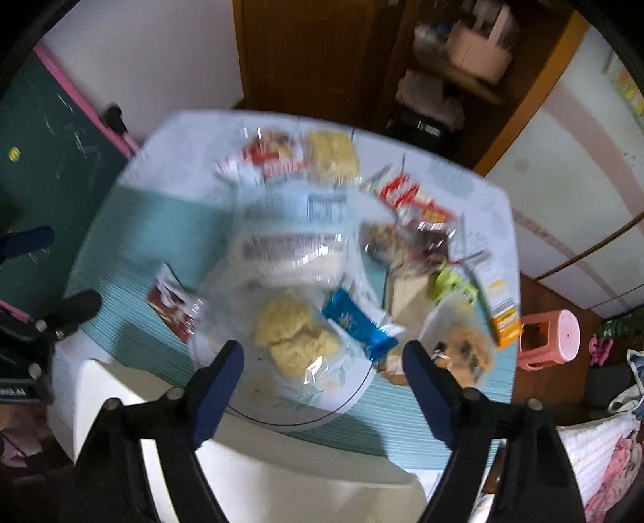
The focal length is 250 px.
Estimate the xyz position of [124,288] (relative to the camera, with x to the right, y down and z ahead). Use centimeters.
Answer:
(-25.0, 1.4, 23.6)

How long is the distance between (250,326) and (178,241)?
0.14 metres

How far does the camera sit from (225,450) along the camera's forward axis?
4.77 inches

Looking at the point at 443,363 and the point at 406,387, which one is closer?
the point at 443,363

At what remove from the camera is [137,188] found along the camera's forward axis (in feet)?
0.93

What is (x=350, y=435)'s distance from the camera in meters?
0.21

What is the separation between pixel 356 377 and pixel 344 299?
0.260 feet

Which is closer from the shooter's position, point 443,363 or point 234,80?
point 443,363

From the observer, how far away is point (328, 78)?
1018mm

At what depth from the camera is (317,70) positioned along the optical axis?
982 millimetres

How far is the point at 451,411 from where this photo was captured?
63 mm

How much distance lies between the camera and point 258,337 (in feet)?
0.70

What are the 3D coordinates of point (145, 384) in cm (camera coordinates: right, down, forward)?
(-15.5, 9.4, 15.9)

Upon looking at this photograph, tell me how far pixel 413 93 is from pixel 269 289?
0.96m

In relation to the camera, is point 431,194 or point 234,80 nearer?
point 431,194

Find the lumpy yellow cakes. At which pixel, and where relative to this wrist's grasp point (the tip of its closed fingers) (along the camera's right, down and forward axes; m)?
(296, 336), offset (-0.024, 0.015, 0.081)

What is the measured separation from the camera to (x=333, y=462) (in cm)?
15.5

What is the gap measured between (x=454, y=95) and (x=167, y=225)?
1170 mm
